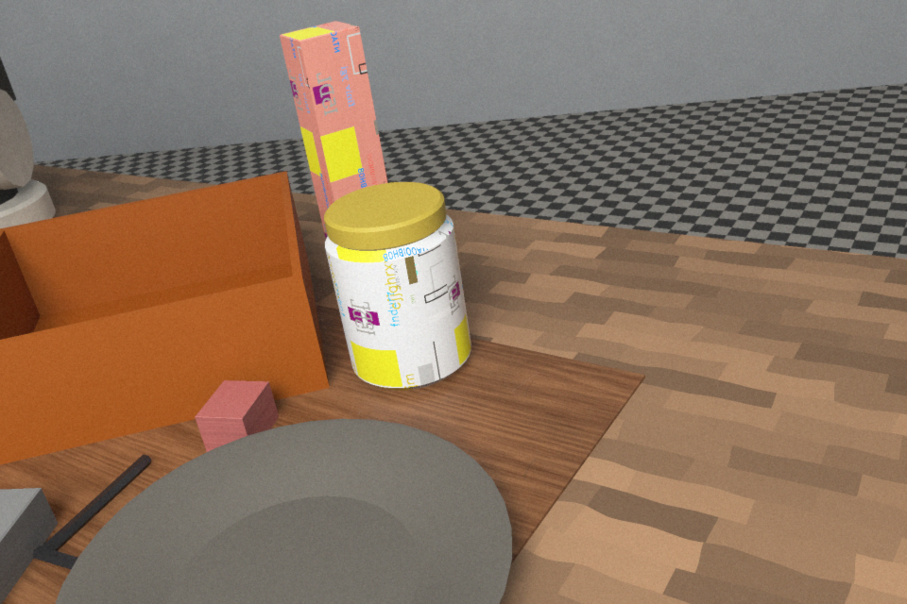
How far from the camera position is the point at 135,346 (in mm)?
527

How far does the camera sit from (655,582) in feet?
1.292

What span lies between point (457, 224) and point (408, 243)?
0.281 metres

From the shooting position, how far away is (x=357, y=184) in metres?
0.631

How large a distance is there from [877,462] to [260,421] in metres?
0.344

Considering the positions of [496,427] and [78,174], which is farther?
[78,174]

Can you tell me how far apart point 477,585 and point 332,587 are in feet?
0.244

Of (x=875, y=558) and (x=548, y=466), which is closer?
(x=875, y=558)

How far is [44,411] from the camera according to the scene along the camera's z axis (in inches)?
21.00

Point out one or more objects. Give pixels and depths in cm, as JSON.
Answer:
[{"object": "jar", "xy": [398, 284], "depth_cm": 51.2}, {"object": "block", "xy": [236, 412], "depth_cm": 50.9}]

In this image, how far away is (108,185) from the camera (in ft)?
3.356

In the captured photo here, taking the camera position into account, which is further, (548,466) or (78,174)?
(78,174)

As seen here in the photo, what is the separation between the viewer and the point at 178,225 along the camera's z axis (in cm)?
71.0

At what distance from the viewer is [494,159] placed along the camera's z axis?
9.534ft

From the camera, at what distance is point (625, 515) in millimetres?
433

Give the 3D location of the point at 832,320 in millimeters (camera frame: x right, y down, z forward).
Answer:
(247, 12, 562)

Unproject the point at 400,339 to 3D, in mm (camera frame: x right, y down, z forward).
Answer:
(-33, 23, 529)

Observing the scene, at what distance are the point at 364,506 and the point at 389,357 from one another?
0.357ft
